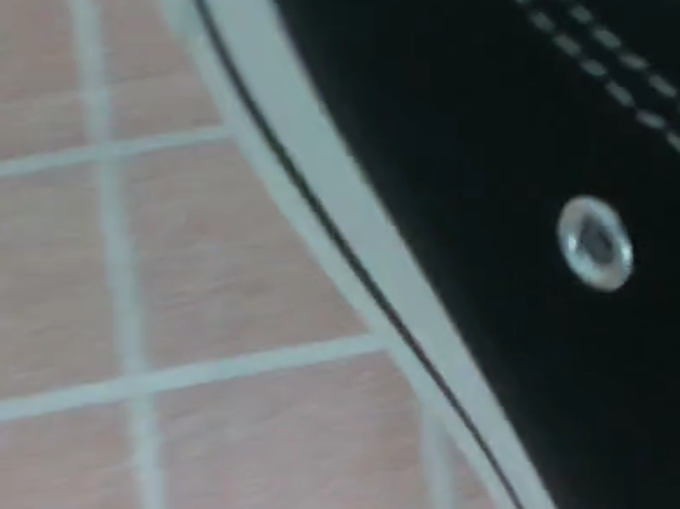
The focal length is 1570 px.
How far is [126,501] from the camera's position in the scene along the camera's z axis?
26.7 cm

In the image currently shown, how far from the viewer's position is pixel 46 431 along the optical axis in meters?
0.27

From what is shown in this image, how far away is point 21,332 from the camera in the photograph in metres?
0.27

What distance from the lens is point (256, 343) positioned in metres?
0.27

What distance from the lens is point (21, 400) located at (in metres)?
0.27

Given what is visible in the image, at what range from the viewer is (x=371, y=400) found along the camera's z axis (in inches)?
10.58

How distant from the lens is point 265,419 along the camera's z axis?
0.880 feet

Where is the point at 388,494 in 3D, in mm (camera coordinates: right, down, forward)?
(8, 41, 268)

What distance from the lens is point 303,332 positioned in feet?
0.88

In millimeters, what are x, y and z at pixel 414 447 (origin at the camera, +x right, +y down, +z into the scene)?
(13, 33, 269)

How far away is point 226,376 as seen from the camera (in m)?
0.27

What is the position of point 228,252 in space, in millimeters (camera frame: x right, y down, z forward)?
(-19, 0, 269)
